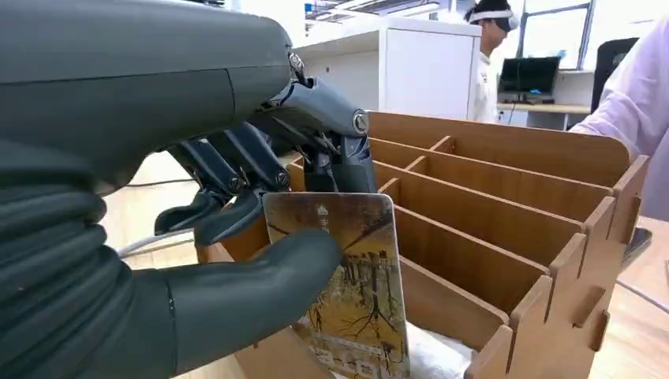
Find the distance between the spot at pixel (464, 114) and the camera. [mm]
I'd estimate 646 mm.
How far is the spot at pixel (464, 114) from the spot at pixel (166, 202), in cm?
Approximately 53.3 cm.
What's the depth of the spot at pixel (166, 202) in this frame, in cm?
47.4 cm from the camera.
